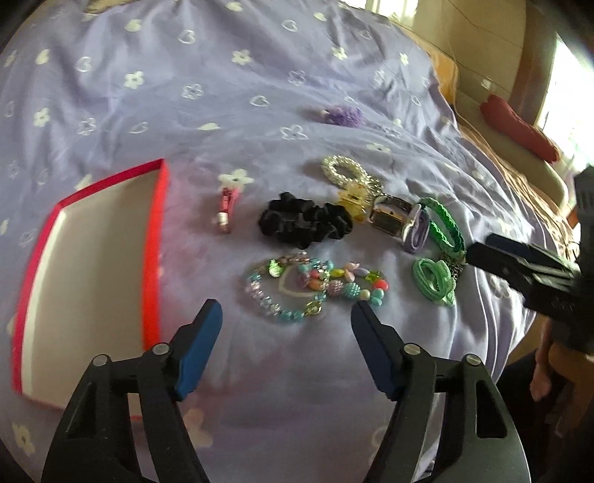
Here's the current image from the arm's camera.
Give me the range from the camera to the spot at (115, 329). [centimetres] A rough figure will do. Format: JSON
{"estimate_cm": 15}
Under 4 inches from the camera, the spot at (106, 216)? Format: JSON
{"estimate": false}
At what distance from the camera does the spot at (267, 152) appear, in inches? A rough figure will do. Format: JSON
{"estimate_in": 12}
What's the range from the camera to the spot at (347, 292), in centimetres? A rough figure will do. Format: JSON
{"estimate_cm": 17}
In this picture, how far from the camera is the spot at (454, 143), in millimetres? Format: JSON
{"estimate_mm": 517}
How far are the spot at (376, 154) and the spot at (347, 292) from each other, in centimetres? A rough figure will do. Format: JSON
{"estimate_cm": 24}
